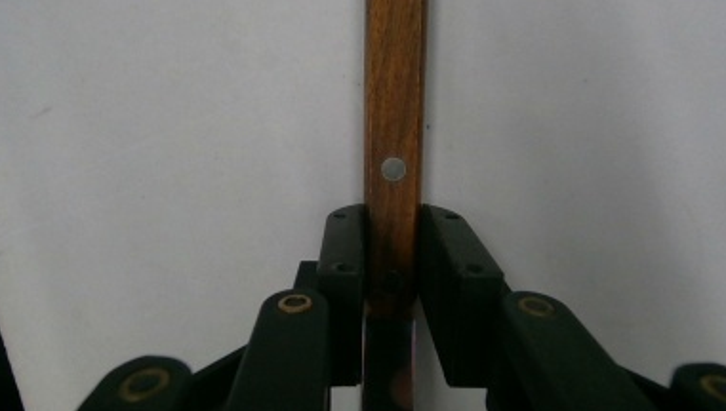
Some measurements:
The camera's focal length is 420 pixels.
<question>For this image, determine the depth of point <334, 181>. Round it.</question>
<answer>~0.11 m.</answer>
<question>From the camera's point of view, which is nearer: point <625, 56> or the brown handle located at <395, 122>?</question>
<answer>The brown handle located at <395, 122>.</answer>
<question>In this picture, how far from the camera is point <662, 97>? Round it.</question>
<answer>~0.11 m.</answer>
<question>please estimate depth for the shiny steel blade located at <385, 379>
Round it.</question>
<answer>~0.09 m.</answer>
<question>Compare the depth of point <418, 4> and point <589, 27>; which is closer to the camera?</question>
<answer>Point <418, 4>.</answer>
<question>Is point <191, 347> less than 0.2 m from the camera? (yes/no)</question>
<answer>Yes.</answer>
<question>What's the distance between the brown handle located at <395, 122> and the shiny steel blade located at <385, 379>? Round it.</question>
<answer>~0.05 m.</answer>
